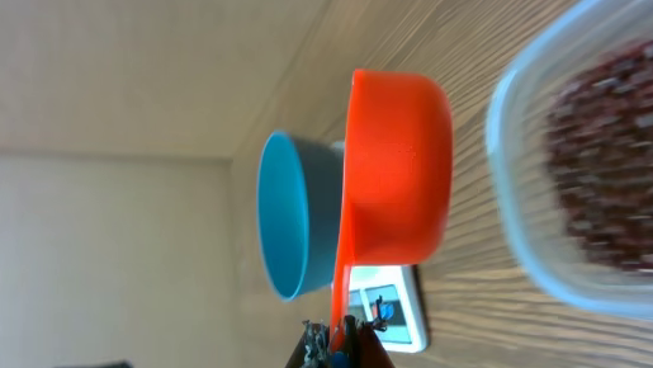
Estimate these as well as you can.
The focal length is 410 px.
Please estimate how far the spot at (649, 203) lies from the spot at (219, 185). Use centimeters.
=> Somewhere around 111.5cm.
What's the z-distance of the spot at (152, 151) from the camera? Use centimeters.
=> Close to 105.9cm.
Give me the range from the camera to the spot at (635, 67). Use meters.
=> Its depth is about 0.159m.
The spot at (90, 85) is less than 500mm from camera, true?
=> No.
